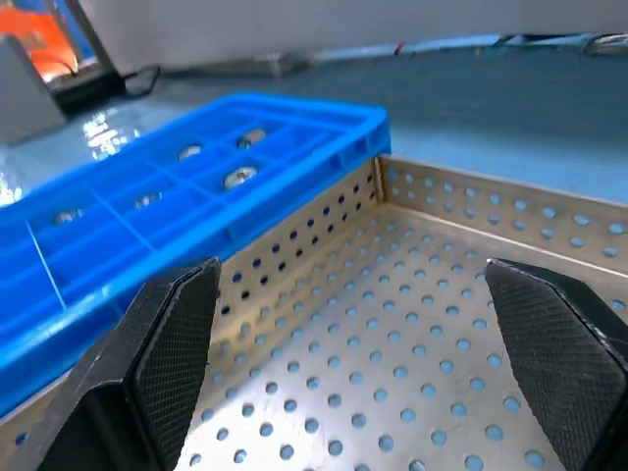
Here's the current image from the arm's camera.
Which of the point at (258, 235) or the point at (304, 372) is the shorter distance from the camera? Answer in a sentence. From the camera's viewpoint, the closer of the point at (258, 235) and the point at (304, 372) is the point at (304, 372).
State how much farther from the camera the point at (190, 243) is than the point at (416, 399). I need it in cm. Answer in a sentence. Depth-wise, the point at (190, 243) exceeds the point at (416, 399) by 3.3 centimetres.
So how far is the point at (104, 290) from the point at (304, 372) (cm)? Answer in a sentence. The point at (304, 372) lies at a distance from the point at (104, 290) of about 10.3 centimetres.
Kindly provide the distance between the point at (416, 399) and the point at (258, 235). I need it in cm. Answer in a sentence. Measured in 3D, the distance from the point at (416, 399) to the point at (258, 235) is 11.9 centimetres.
The point at (456, 344) or the point at (43, 189), which one's closer? Answer in a sentence. Of the point at (43, 189) and the point at (456, 344), nearest the camera position is the point at (456, 344).
how far away is the point at (104, 290) from the camera in this shot
I need it in cm. Answer in a sentence. Judging by eye, the point at (104, 290) is 18.0 centimetres from the camera.
